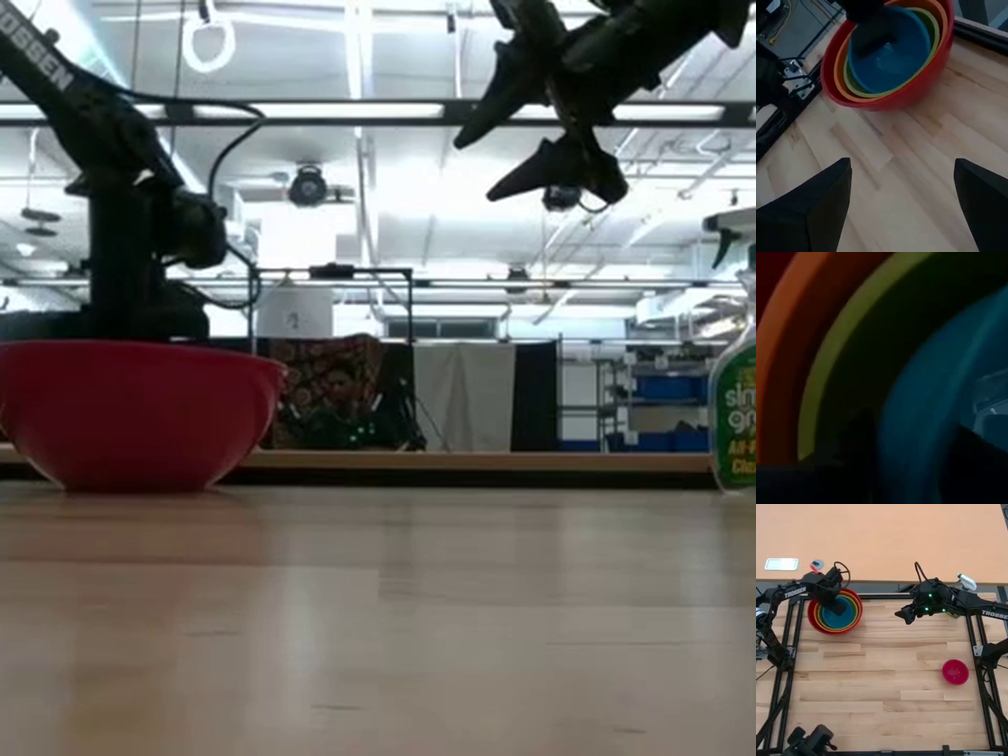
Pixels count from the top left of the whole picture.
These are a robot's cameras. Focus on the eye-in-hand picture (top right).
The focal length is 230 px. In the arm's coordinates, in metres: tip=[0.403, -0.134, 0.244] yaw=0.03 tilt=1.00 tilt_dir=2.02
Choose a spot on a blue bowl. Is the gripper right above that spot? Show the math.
Blue bowl: at (894, 59)
Spot straight below the gripper: (991, 221)
Offset right in the image ≈ -0.104 m
Offset up in the image ≈ 0.297 m
Image right, in the arm's axes = (cos(yaw), sin(yaw)) = (cos(0.03), sin(0.03)) = (1.000, 0.030)
Image up, in the arm's axes = (-sin(yaw), cos(yaw)) = (-0.030, 1.000)
Move = offset right × image right + offset up × image up = -0.104 × (1.000, 0.030) + 0.297 × (-0.030, 1.000) = (-0.113, 0.294) m
New position = tip + move = (0.403, -0.134) + (-0.113, 0.294) = (0.290, 0.160) m
Distance to move = √((-0.113)² + 0.294²) = 0.315 m
Lined up (within 0.02 m)? 0.315 ≥ 0.02, so no
